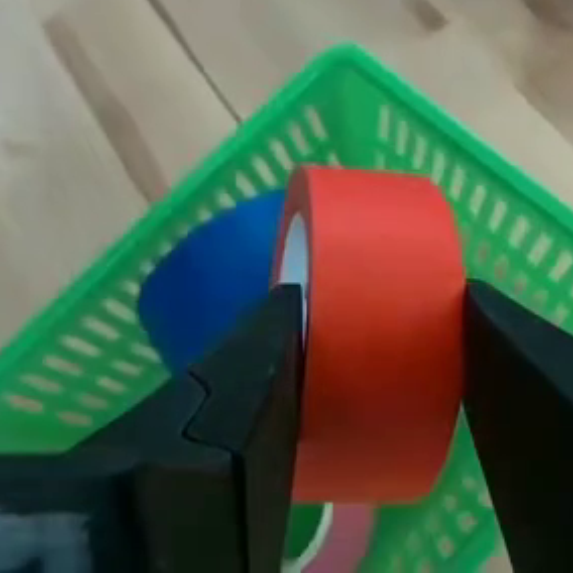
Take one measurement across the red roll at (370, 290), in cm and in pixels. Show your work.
Actual size ≈ 5.4 cm
Endpoints: (370, 172), (370, 501)
Size in pixels = 501 - 172 = 329 px
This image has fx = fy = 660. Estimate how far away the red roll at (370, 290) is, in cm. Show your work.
Distance = focal length * actual size / size in pixels = 660 * 5.4 / 329 = 10.8 cm
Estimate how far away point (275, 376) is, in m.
0.07
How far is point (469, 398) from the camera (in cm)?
10.5
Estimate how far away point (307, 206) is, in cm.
11.0
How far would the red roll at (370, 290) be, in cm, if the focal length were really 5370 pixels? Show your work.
Distance = focal length * actual size / size in pixels = 5370 * 5.4 / 329 = 88.1 cm
